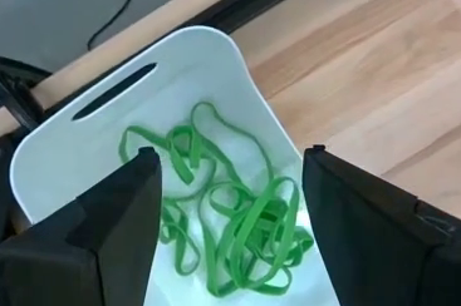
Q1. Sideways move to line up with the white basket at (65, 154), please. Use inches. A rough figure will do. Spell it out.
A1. Four inches left

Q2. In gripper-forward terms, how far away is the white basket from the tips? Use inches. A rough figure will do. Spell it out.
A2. Five inches

